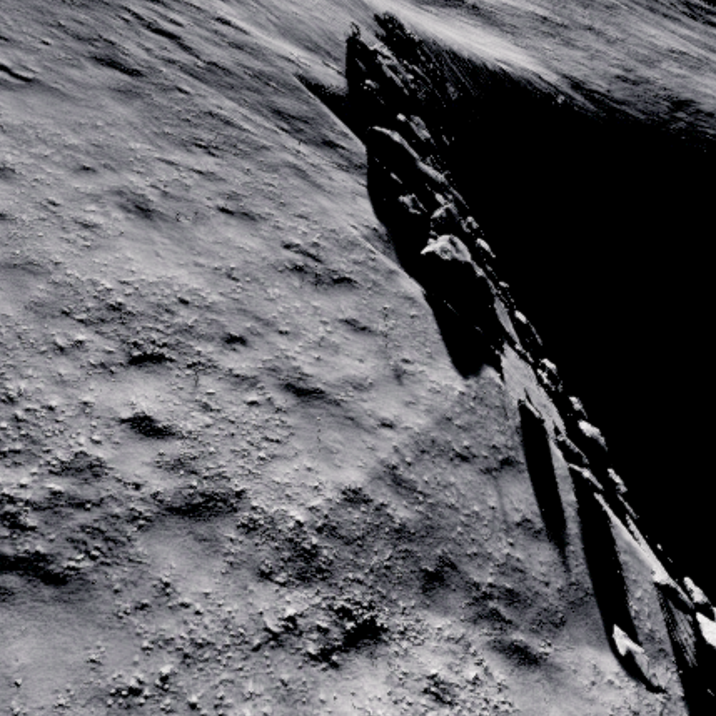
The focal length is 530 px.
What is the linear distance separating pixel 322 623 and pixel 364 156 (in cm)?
1182

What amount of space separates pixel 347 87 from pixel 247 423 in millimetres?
14341

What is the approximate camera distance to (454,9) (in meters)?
65.8

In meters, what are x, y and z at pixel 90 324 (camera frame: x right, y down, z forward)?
(-3.50, -0.43, 6.62)

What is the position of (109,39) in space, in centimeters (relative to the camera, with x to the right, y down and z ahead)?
(-577, -738, 1166)

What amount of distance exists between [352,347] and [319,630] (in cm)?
437

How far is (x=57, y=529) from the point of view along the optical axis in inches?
194

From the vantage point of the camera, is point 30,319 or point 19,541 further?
point 30,319

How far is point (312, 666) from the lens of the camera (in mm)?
5225

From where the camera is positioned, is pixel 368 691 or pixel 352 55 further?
pixel 352 55

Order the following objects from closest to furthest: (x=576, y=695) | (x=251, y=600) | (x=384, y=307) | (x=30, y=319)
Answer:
(x=251, y=600) < (x=30, y=319) < (x=576, y=695) < (x=384, y=307)

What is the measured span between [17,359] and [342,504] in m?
4.27

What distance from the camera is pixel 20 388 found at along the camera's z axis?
5.66 m

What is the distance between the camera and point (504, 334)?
1381 cm

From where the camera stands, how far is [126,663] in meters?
4.53

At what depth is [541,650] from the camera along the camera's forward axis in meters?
7.22

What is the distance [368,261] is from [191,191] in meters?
3.57

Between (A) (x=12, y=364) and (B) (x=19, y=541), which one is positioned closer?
(B) (x=19, y=541)

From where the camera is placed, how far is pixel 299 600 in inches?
222

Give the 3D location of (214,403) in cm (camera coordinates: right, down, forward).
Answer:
(-187, 58, 673)

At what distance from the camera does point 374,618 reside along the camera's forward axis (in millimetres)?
6045

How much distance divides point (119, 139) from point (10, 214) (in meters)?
3.08

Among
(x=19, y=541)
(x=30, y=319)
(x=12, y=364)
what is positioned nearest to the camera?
(x=19, y=541)
